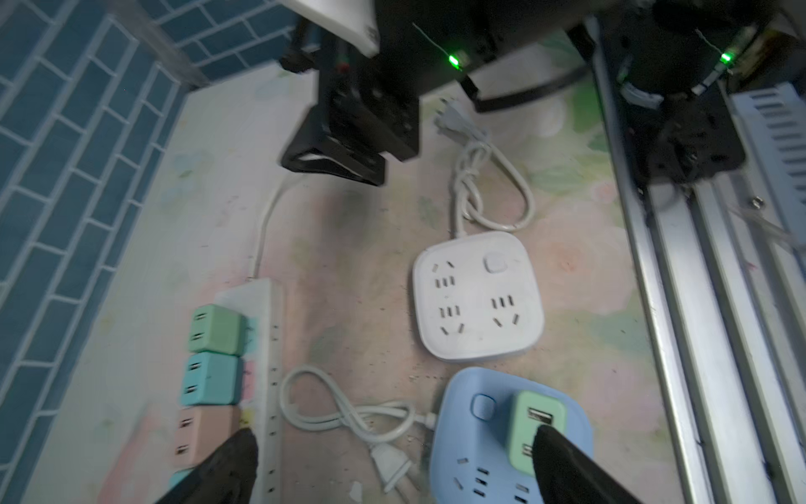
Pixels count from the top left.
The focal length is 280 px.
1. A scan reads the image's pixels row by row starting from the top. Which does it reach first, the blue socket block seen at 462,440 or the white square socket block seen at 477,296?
the white square socket block
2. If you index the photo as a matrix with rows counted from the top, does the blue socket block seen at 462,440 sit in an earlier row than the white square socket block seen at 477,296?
no
